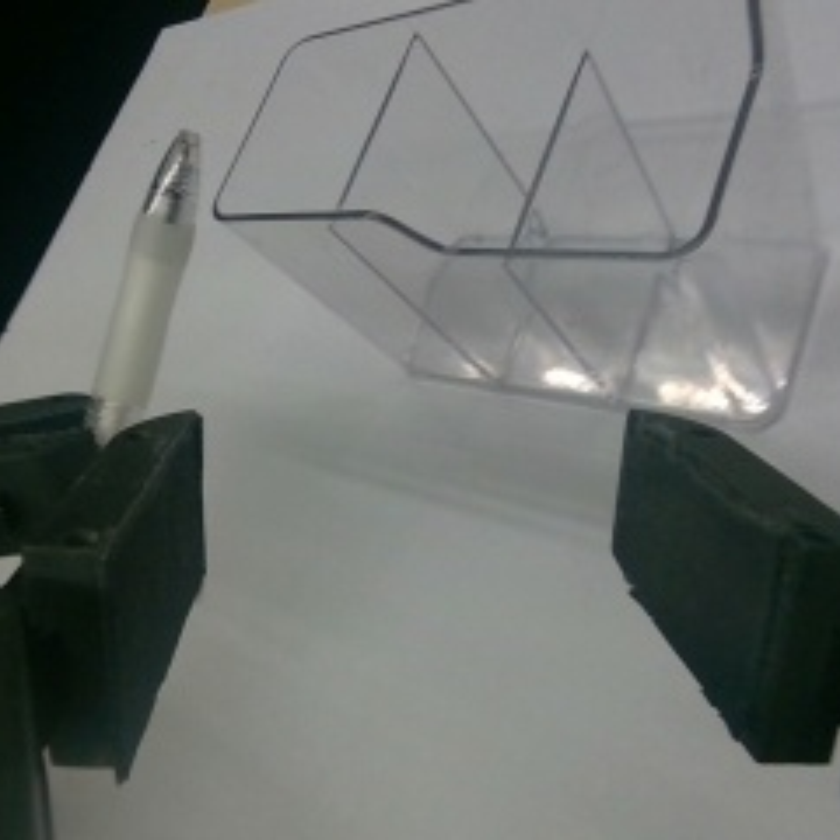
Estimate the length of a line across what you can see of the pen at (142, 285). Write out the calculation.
Real span ≈ 1.0 cm
Edges: (122, 281), (177, 294)
Apparent span = √((177 − 122)² + (294 − 281)²) = 57 px
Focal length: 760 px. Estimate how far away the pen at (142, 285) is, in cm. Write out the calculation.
Distance from the camera = focal length × real span / apparent span = 760 × 1.0 / 57 = 13.3 cm
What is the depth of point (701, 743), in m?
0.18
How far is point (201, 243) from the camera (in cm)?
40.1
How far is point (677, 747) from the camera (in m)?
0.18
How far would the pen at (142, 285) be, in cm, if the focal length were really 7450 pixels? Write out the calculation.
Distance from the camera = focal length × real span / apparent span = 7450 × 1.0 / 57 = 130.7 cm
